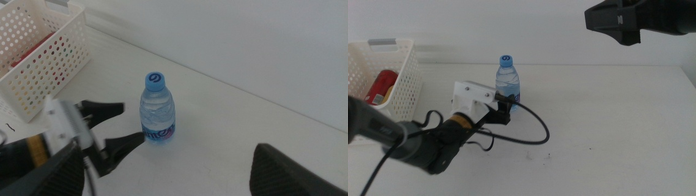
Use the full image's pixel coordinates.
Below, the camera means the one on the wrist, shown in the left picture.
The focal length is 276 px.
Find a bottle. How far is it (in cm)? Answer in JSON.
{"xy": [157, 113], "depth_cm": 46.8}
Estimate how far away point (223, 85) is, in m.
0.645
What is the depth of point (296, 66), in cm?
50.8
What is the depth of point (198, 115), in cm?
59.7
